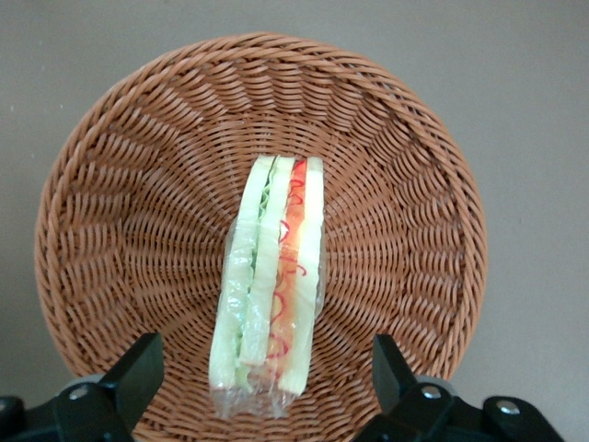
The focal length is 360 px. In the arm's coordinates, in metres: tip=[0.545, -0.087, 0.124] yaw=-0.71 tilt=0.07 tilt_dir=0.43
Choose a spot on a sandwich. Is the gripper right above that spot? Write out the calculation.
Sandwich: pixel (271, 286)
Going straight down, the gripper lands at: (270, 336)
Error right in the picture ≈ 0.000 m
Error up in the picture ≈ 0.018 m
Picture right, in the arm's axes = (cos(yaw), sin(yaw)) = (cos(-0.71), sin(-0.71)) = (0.758, -0.652)
Picture up, in the arm's axes = (-sin(yaw), cos(yaw)) = (0.652, 0.758)
Move = error right × picture right + error up × picture up = 0.000 × (0.758, -0.652) + 0.018 × (0.652, 0.758) = (0.012, 0.014) m
New position = tip + move = (0.545, -0.087) + (0.012, 0.014) = (0.557, -0.073) m
Distance to move = √(0.012² + 0.014²) = 0.018 m
Lined up (within 0.02 m)? 0.018 < 0.02, so yes
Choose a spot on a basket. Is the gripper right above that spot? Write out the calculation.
Basket: pixel (121, 184)
Going straight down, the gripper lands at: (270, 336)
Error right in the picture ≈ -0.109 m
Error up in the picture ≈ 0.073 m
Picture right, in the arm's axes = (cos(yaw), sin(yaw)) = (cos(-0.71), sin(-0.71)) = (0.758, -0.652)
Picture up, in the arm's axes = (-sin(yaw), cos(yaw)) = (0.652, 0.758)
Move = error right × picture right + error up × picture up = -0.109 × (0.758, -0.652) + 0.073 × (0.652, 0.758) = (-0.035, 0.126) m
New position = tip + move = (0.545, -0.087) + (-0.035, 0.126) = (0.510, 0.039) m
Distance to move = √((-0.035)² + 0.126²) = 0.131 m
Lined up (within 0.02 m)? 0.131 ≥ 0.02, so no
